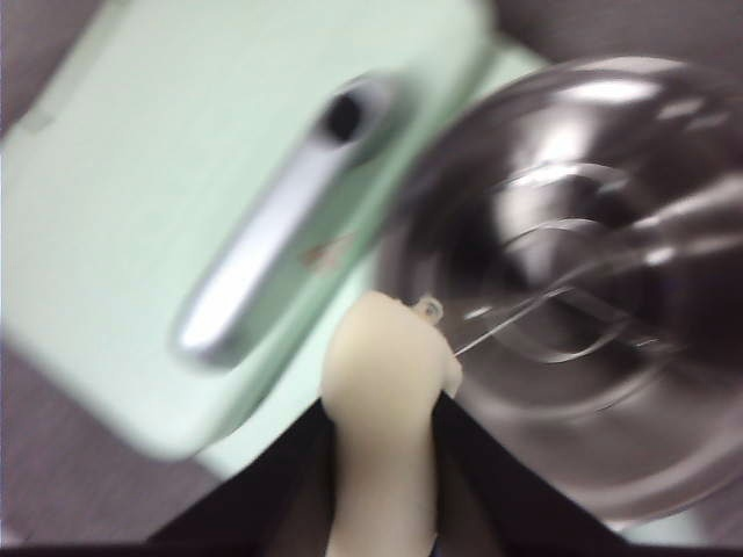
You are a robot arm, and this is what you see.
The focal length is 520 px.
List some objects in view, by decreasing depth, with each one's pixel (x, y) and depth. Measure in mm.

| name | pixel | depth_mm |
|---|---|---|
| light green kitchen scale | [154, 137] | 247 |
| metal bowl | [606, 194] | 212 |

